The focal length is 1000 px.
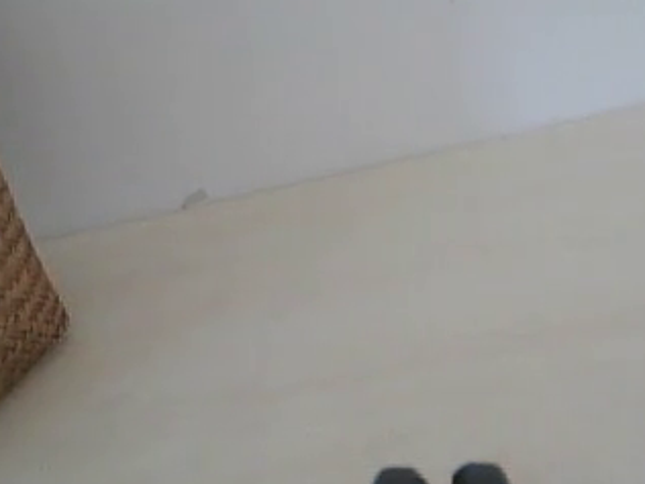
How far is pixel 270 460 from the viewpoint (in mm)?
458

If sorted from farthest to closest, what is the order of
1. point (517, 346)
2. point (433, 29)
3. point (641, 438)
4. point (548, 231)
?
point (433, 29)
point (548, 231)
point (517, 346)
point (641, 438)

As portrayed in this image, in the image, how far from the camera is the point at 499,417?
434mm

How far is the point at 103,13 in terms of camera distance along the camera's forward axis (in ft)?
2.221

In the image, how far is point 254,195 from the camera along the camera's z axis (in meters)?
0.741

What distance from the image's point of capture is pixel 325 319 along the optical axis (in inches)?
21.77

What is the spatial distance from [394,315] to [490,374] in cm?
8.6

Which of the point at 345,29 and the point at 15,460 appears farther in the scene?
the point at 345,29

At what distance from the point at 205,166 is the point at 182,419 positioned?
26.4 centimetres

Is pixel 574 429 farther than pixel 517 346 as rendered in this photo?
No

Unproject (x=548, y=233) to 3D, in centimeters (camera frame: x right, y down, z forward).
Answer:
(12.8, -0.5, 56.3)

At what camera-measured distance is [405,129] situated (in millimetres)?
705

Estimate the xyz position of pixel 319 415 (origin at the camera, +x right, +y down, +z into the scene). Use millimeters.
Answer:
(-1, 82, 476)

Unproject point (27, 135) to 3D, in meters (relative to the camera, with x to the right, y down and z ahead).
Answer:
(-0.200, -0.073, 0.727)

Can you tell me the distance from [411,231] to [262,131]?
0.154m

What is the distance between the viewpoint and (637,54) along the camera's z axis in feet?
2.180

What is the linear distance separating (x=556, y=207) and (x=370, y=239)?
11.6 cm

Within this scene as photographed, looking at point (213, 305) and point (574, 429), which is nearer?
point (574, 429)

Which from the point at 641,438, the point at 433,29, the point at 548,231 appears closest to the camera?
the point at 641,438

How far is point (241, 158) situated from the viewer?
0.725 m

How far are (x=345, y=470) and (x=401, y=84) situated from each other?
32.9cm

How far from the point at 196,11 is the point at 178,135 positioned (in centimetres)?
9.1

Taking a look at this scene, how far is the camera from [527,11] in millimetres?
655
